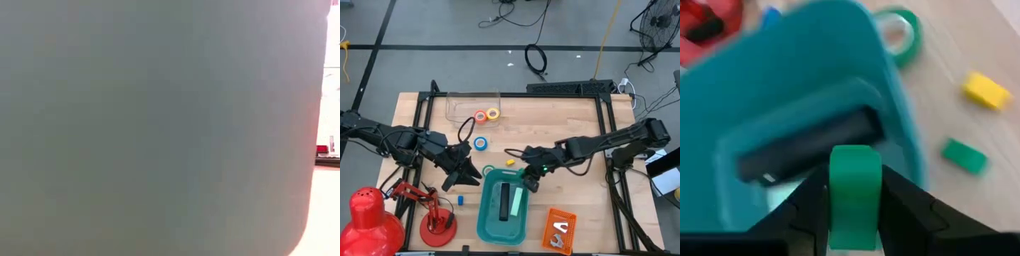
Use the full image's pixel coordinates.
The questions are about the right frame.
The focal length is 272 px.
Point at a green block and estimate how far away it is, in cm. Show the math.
Pixel: (853, 196)
Edges: (855, 249), (856, 145)
Size in pixels = √((856 − 855)² + (249 − 145)²) = 104 px
Real size ≈ 3.7 cm
Depth = focal length × real size / size in pixels = 272 × 3.7 / 104 = 9.7 cm
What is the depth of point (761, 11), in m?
0.390
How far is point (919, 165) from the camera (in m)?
0.152
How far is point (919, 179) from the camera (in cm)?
15.3
